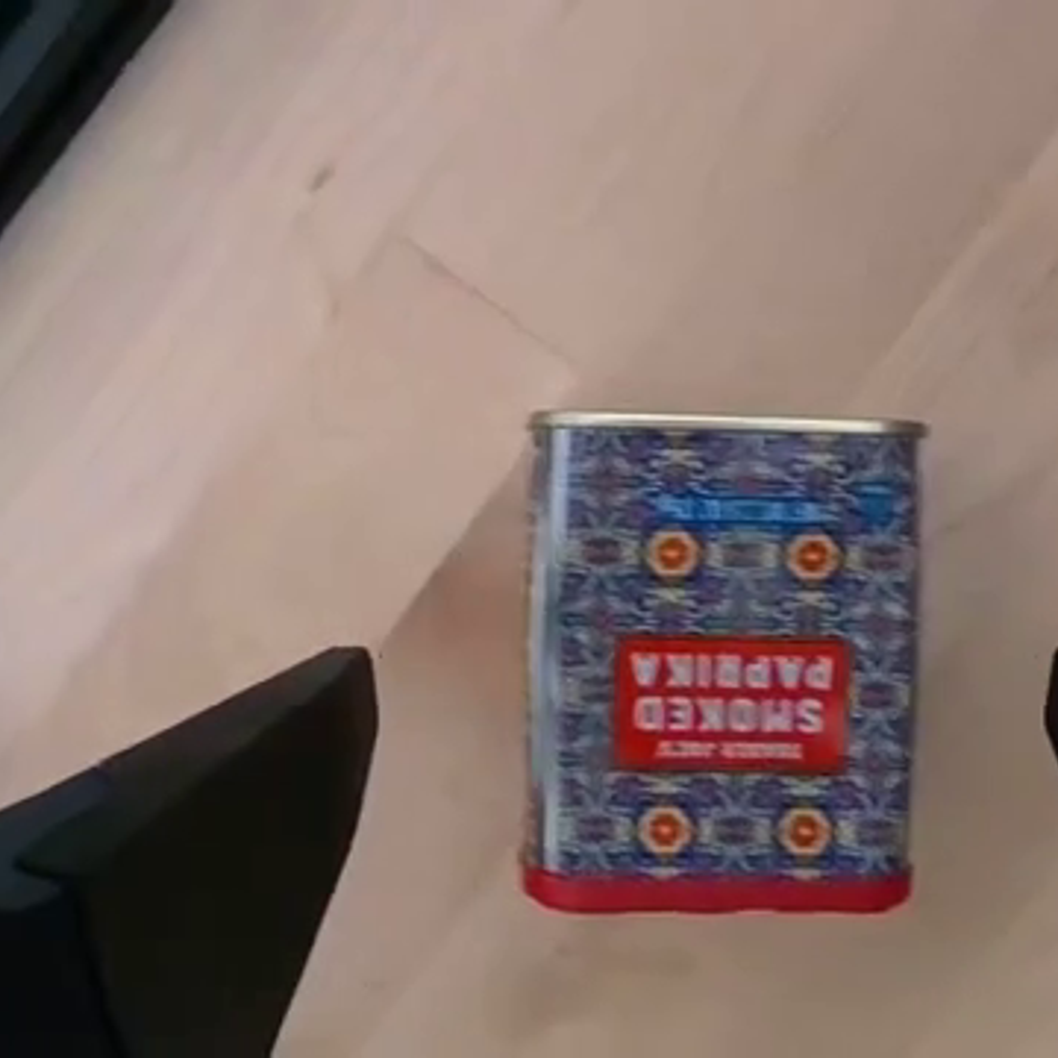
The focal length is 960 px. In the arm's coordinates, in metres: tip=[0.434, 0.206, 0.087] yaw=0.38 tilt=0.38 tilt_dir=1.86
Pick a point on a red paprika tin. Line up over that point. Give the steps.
Red paprika tin: pixel (721, 527)
Going straight down, the gripper lands at: (678, 669)
Gap right in the picture ~ 0.007 m
Gap up in the picture ~ 0.022 m
Picture right, in the arm's axes = (cos(yaw), sin(yaw)) = (cos(0.38), sin(0.38)) = (0.929, 0.371)
Picture up, in the arm's axes = (-sin(yaw), cos(yaw)) = (-0.371, 0.929)
Move = gap right * picture right + gap up * picture up = 0.007 * (0.929, 0.371) + 0.022 * (-0.371, 0.929) = (-0.002, 0.023) m
Goal = tip + move = (0.434, 0.206) + (-0.002, 0.023) = (0.432, 0.229) m
Distance to move = sqrt((-0.002)**2 + 0.023**2) = 0.023 m
Lined up to begin with (within 0.02 m)? 0.023 >= 0.02, so no
